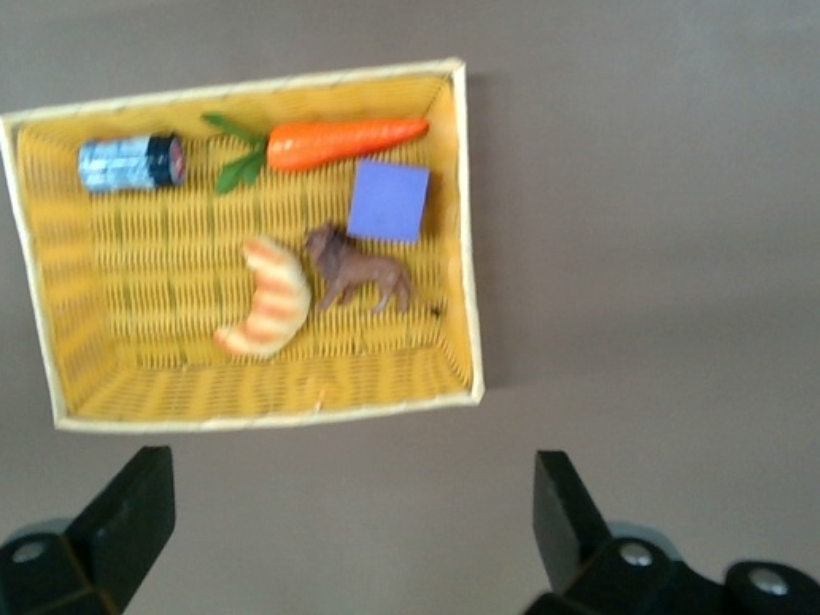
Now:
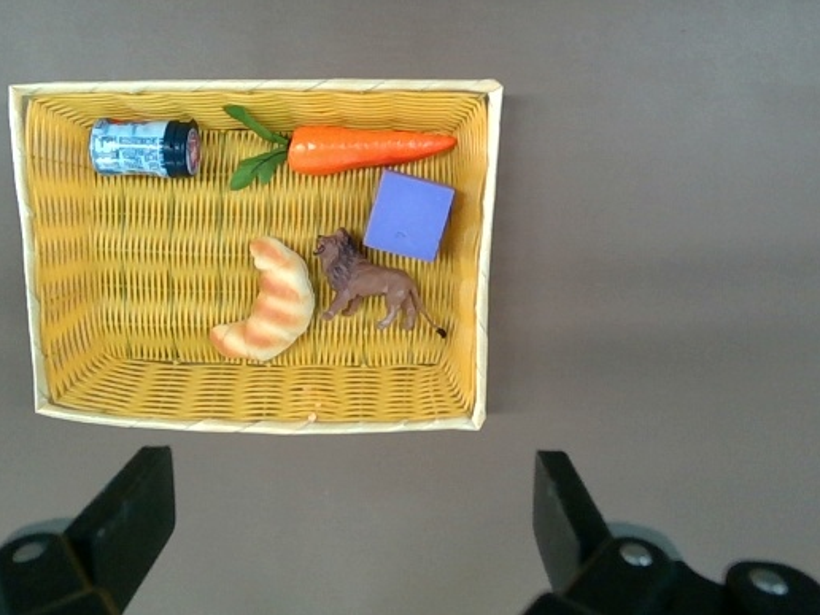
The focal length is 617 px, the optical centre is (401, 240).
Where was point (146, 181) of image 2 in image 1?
[138, 195]
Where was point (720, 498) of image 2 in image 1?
[732, 450]
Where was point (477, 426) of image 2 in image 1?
[477, 400]
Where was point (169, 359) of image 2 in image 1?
[178, 365]
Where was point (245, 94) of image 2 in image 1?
[218, 100]
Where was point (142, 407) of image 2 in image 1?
[155, 410]
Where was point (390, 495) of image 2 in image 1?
[404, 476]
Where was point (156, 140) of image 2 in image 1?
[141, 154]
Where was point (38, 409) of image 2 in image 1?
[58, 422]
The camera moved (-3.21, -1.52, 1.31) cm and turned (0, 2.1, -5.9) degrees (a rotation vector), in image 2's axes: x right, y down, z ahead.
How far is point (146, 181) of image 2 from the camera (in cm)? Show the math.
Match in image 1: (138, 195)
Lens distortion: small
With the camera's turn undone = (138, 195) rotated by (0, -2.1, 5.9) degrees = (117, 166)
Disparity in x = 117 - 146 = -29 px
Pixels from centre = 117 - 401 = -284 px
Depth = (focal length * move right - pixels from centre * move ahead) / disparity = (617 * (-3.21) - (-284) * 1.31) / (-29) = (-1980.57 - (-372.04)) / (-29) = -1608.53 / (-29) = 55.5 cm
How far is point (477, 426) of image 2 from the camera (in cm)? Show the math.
Match in image 1: (477, 400)
Lens distortion: small
With the camera's turn undone = (477, 400) rotated by (0, -2.1, 5.9) degrees = (437, 405)
Disparity in x = 437 - 477 = -40 px
Pixels from centre = 437 - 401 = 36 px
Depth = (focal length * move right - pixels from centre * move ahead) / disparity = (617 * (-3.21) - 36 * 1.31) / (-40) = (-1980.57 - 47.16) / (-40) = -2027.73 / (-40) = 50.7 cm
